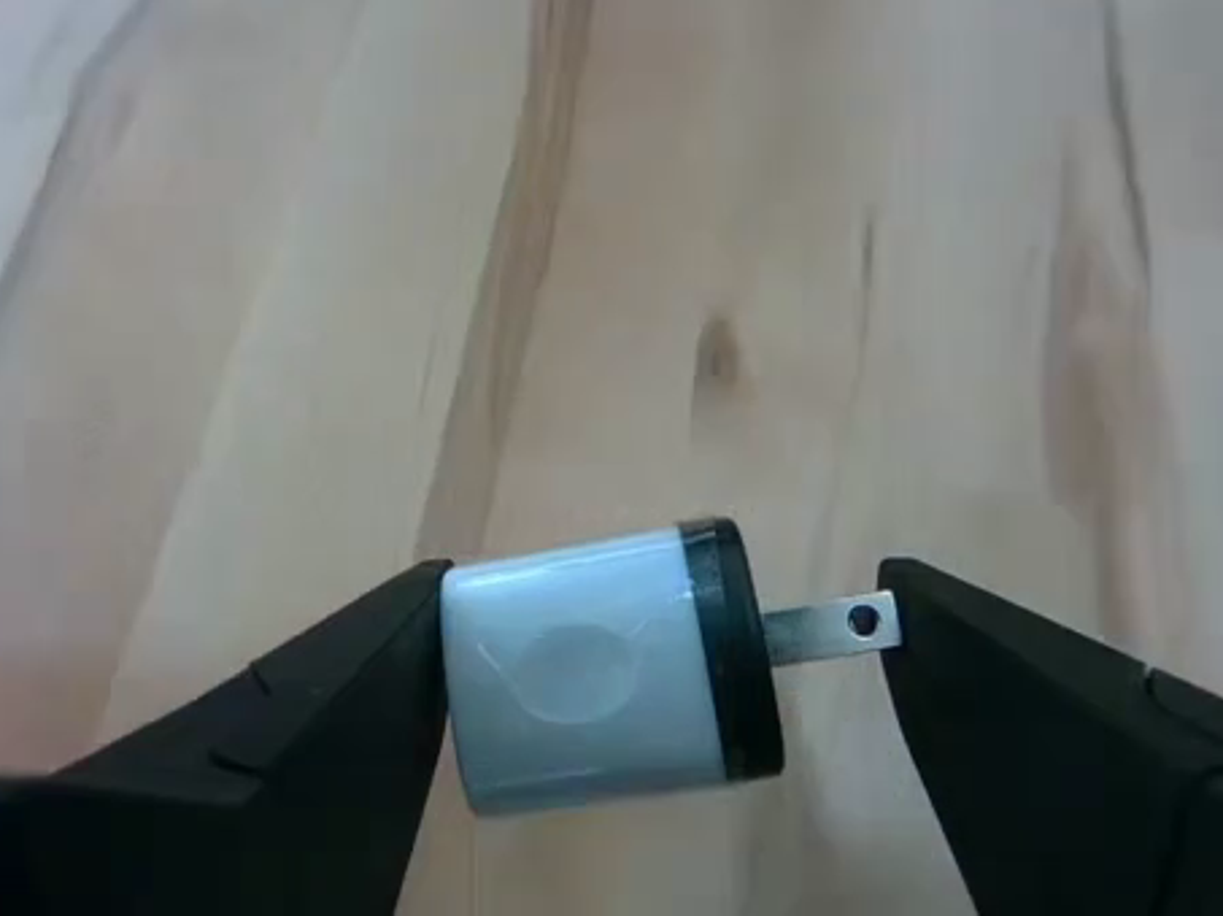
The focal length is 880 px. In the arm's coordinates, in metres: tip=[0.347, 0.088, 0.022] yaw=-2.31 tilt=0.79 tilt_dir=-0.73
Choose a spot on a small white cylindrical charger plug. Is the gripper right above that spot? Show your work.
Small white cylindrical charger plug: at (592, 666)
Spot straight below the gripper: (674, 590)
Error right in the picture ≈ -0.010 m
Error up in the picture ≈ -0.012 m
Picture right, in the arm's axes = (cos(yaw), sin(yaw)) = (cos(-2.31), sin(-2.31)) = (-0.674, -0.739)
Picture up, in the arm's axes = (-sin(yaw), cos(yaw)) = (0.739, -0.674)
Move = error right · picture right + error up · picture up = -0.010 · (-0.674, -0.739) + (-0.012) · (0.739, -0.674) = (-0.002, 0.015) m
Target = tip + move = (0.347, 0.088) + (-0.002, 0.015) = (0.345, 0.103) m
Length of the move = √((-0.002)² + 0.015²) = 0.015 m
Lined up (within 0.02 m)? 0.015 < 0.02, so yes
